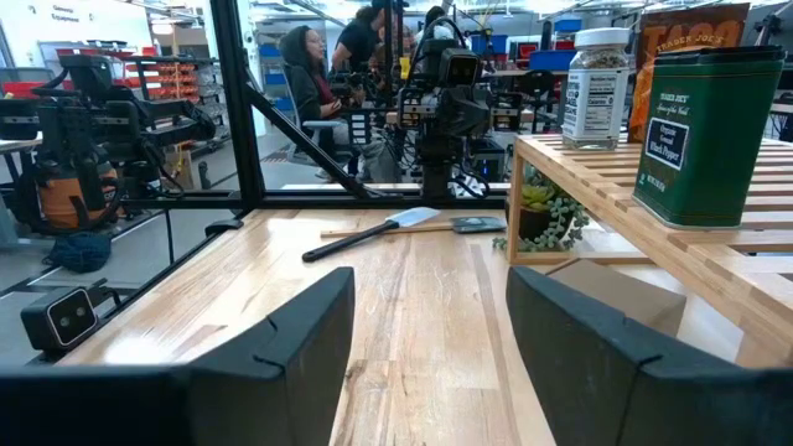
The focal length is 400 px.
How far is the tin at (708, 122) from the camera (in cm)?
17.8
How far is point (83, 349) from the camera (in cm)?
38.5
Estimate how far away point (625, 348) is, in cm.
6.3
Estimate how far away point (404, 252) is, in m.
0.580
